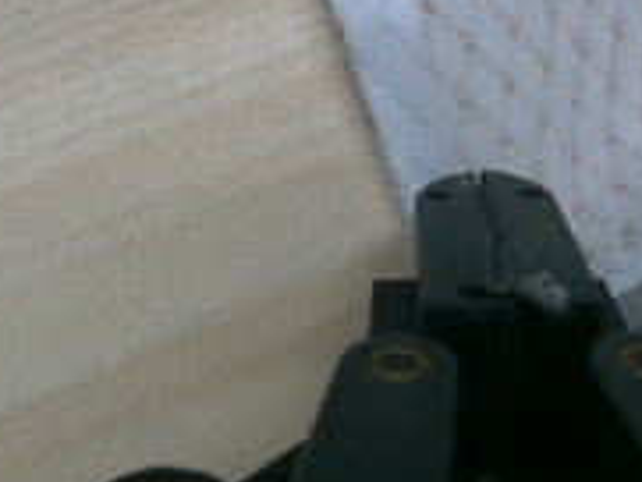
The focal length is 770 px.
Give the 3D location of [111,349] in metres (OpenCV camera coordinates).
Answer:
(-0.028, 0.015, 0.112)

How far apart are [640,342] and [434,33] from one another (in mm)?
59

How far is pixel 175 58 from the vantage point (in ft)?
0.371

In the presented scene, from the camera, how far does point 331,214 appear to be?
0.372 ft

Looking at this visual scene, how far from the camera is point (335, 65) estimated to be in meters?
0.113

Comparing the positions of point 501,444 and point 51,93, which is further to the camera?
point 51,93

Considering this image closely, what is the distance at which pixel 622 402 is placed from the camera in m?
0.061

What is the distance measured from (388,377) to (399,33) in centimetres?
6.1

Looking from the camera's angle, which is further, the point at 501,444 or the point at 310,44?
the point at 310,44

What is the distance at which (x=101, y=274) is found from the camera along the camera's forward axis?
0.366 feet

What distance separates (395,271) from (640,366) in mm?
51

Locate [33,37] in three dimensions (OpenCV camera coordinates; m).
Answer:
(-0.040, -0.029, 0.113)

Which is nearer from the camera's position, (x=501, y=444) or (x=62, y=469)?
(x=501, y=444)

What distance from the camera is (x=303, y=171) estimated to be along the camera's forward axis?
4.45 inches

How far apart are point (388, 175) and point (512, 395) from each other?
1.84 inches

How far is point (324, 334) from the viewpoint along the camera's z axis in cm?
11.4

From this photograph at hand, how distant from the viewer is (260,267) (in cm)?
11.3

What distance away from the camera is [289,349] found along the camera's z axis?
4.47 inches

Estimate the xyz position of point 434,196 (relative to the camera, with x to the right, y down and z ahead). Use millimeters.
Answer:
(14, -6, 95)

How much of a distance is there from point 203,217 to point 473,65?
4.5 centimetres

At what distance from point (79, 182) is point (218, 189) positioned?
19 mm
